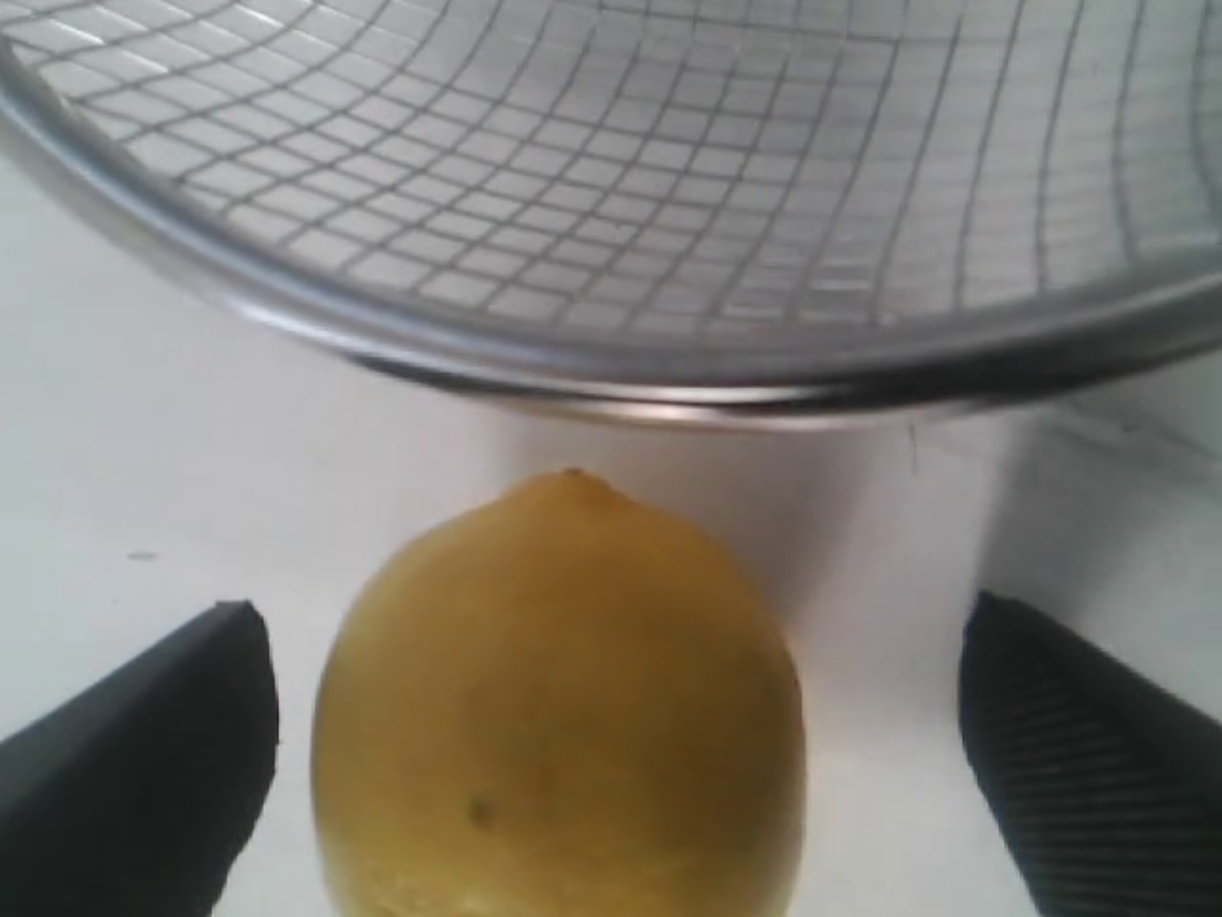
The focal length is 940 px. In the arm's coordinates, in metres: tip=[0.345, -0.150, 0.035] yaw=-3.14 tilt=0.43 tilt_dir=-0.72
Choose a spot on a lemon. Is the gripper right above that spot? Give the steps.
Lemon: at (558, 709)
Going straight down, the gripper lands at: (621, 666)
Gap right in the image: about 0.003 m
Gap up in the image: about 0.006 m, ignoring height (the point only appears below the landing spot because of the viewpoint)
Image right, in the arm's axes = (cos(yaw), sin(yaw)) = (cos(-3.14), sin(-3.14)) = (-1.000, -0.002)
Image up, in the arm's axes = (-sin(yaw), cos(yaw)) = (0.002, -1.000)
Move = gap right * image right + gap up * image up = 0.003 * (-1.000, -0.002) + 0.006 * (0.002, -1.000) = (-0.003, -0.006) m
Goal = tip + move = (0.345, -0.150) + (-0.003, -0.006) = (0.342, -0.156) m
Distance to move = sqrt((-0.003)^2 + (-0.006)^2) = 0.007 m
Lined up (within 0.02 m)? 0.007 < 0.02, so yes
